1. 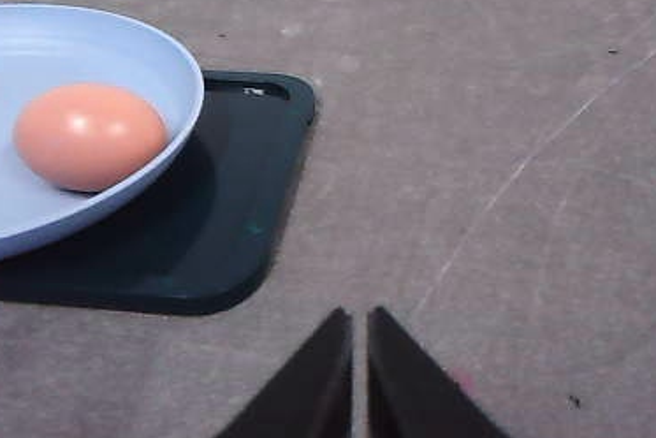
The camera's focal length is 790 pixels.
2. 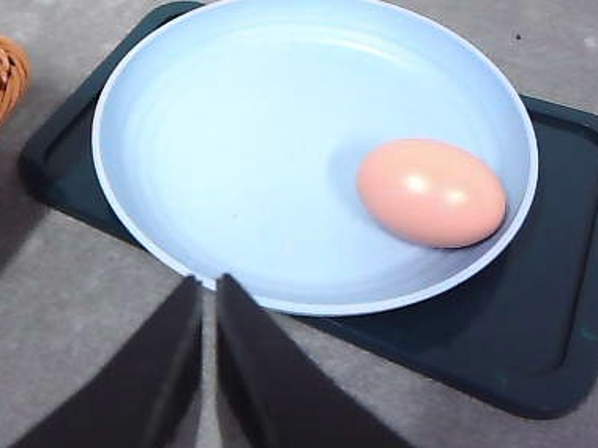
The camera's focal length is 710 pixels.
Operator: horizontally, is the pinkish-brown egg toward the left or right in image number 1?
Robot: left
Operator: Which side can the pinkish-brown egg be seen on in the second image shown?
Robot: right
